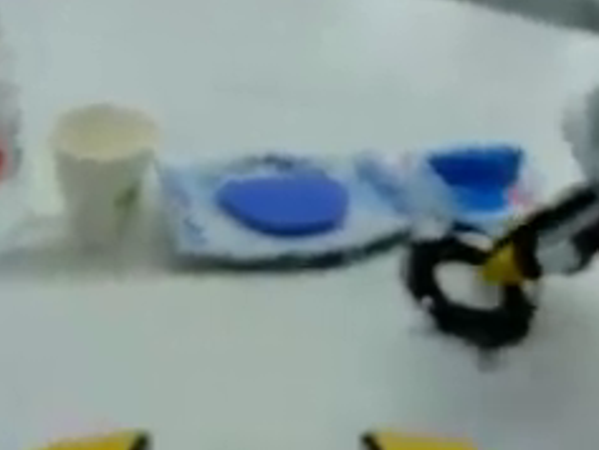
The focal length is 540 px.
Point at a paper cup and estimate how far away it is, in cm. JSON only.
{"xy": [102, 142], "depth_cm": 33.9}
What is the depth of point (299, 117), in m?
0.57
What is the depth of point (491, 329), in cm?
34.1
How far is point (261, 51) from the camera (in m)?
0.71
